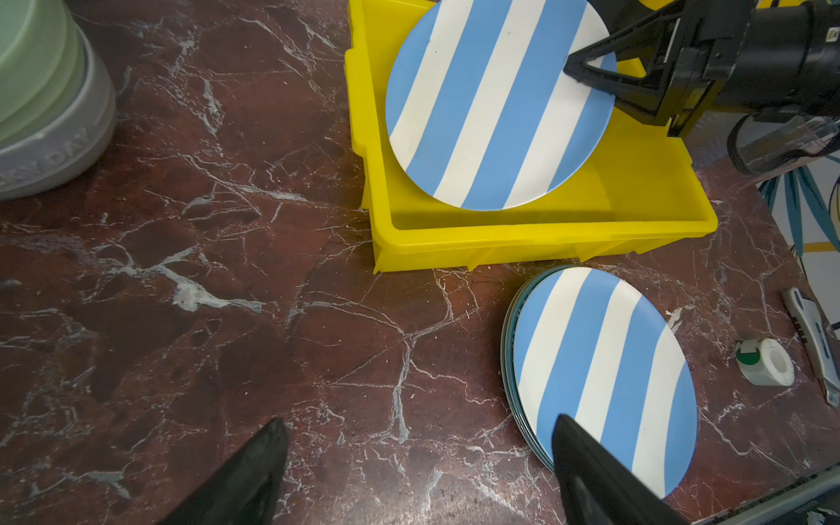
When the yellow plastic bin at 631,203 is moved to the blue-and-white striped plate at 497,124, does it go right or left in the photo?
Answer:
left
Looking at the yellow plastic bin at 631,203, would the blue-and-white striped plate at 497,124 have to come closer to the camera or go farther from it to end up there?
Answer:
farther
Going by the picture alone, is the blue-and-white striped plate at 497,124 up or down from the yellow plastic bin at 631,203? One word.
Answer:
up
